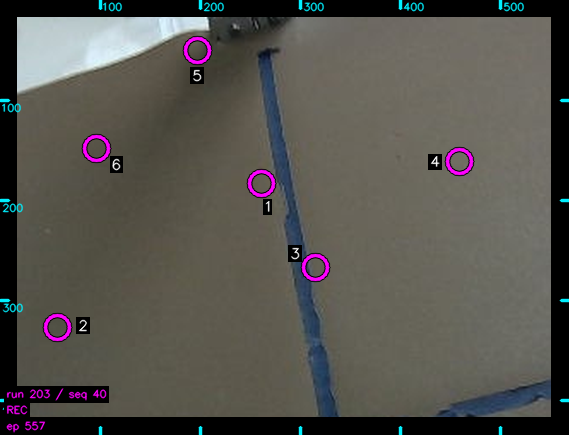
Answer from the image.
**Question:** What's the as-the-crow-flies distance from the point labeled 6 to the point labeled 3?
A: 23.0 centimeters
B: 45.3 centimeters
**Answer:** A

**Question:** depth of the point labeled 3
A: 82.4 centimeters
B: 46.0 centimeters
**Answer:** B

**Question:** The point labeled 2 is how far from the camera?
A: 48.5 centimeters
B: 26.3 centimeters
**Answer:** A

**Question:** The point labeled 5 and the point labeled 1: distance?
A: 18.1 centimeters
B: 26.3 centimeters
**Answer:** A

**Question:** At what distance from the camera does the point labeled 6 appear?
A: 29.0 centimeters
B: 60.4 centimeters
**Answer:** B

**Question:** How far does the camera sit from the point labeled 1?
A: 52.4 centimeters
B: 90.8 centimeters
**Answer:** A

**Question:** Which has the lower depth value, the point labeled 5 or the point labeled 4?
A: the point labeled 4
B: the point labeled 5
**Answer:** A

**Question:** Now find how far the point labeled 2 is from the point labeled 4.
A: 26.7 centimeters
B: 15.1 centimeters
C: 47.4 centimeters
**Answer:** A

